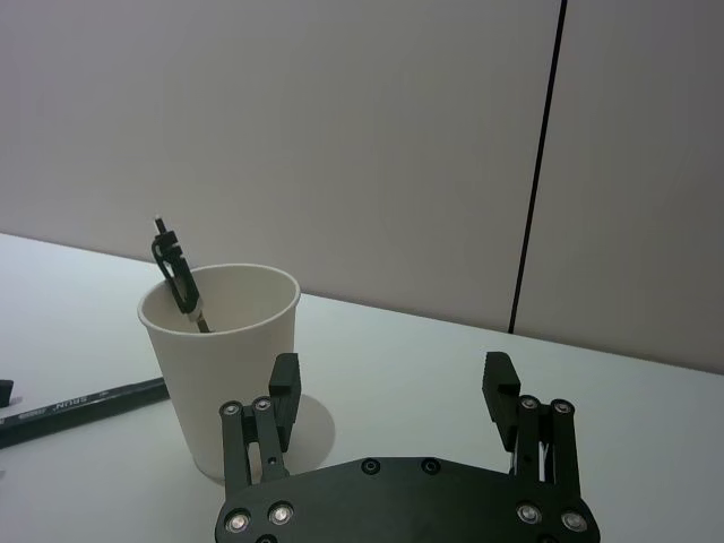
Tell which is farther away: the spot at column 332, row 76 or the spot at column 284, row 394. -> the spot at column 332, row 76
Tell which is farther away: the spot at column 568, row 322 or the spot at column 218, row 429. -> the spot at column 568, row 322
Tell which is farther away: the spot at column 553, row 160 or the spot at column 355, row 298. -> the spot at column 355, row 298
how far is the spot at column 332, row 76 from the spot at column 550, row 191 in real life -> 22.3 cm
What is the distance between the camera and the spot at column 550, row 191? -> 38.2 cm
